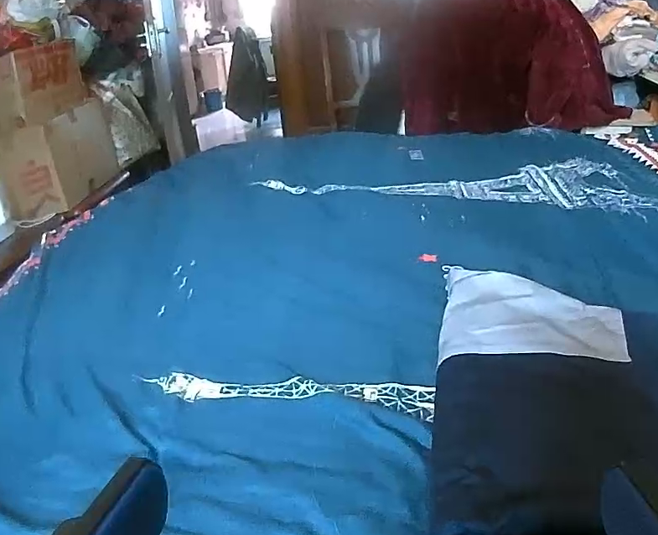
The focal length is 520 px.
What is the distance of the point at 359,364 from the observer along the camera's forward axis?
20.99 inches

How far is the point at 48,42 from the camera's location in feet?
5.537

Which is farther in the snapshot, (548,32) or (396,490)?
(548,32)

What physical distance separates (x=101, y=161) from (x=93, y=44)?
24.36 inches

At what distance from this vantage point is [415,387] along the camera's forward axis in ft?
1.612

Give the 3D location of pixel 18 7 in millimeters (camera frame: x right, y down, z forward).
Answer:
(-1211, -1012, 1528)

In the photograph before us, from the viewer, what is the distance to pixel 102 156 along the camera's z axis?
194.3 centimetres

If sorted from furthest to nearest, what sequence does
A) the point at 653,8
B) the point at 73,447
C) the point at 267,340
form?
the point at 653,8, the point at 267,340, the point at 73,447

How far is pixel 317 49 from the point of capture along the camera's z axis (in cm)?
214.9

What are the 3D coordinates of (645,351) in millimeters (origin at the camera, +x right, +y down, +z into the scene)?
(329, 83, 460)

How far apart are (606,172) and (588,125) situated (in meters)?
0.514

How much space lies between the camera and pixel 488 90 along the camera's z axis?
1.559 meters

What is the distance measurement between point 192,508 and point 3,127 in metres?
1.748

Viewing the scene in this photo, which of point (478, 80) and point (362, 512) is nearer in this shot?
point (362, 512)

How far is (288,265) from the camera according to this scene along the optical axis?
0.749 metres

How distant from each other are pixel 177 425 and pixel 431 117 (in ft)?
4.719

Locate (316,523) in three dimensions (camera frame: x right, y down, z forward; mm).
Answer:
(-13, 196, 362)

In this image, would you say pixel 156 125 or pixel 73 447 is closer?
pixel 73 447

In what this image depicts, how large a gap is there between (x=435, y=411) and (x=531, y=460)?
107 mm

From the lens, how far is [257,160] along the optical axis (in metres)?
1.281

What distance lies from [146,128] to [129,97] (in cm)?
17.7

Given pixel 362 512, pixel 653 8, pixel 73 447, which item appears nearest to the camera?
pixel 362 512

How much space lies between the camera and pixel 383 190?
100.3 centimetres
